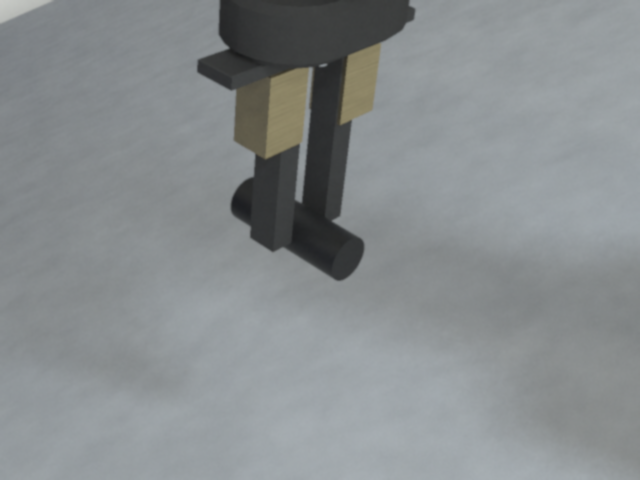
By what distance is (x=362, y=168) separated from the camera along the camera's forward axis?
1039 millimetres

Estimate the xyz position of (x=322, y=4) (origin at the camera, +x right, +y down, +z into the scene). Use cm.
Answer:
(0.1, -8.5, 37.9)

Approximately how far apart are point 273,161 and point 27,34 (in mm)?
3355

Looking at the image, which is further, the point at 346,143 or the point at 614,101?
the point at 614,101

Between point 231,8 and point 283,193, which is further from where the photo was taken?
point 283,193

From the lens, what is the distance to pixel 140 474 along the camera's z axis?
2.265ft

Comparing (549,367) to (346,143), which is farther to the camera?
(549,367)

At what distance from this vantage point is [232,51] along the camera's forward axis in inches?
15.62

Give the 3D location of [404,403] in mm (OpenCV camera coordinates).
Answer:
(51, 99, 638)

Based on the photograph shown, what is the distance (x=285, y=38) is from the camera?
37.9cm

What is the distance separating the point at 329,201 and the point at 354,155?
0.618 metres

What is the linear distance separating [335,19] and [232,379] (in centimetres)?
42.1

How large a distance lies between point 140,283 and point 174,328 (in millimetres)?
140

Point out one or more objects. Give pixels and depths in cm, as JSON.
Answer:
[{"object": "cylinder", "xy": [310, 236], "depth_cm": 45.5}]

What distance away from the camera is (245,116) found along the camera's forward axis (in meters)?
0.415

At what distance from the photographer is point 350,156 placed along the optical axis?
3.562 ft

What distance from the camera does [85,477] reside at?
2.350ft

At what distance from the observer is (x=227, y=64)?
1.271ft
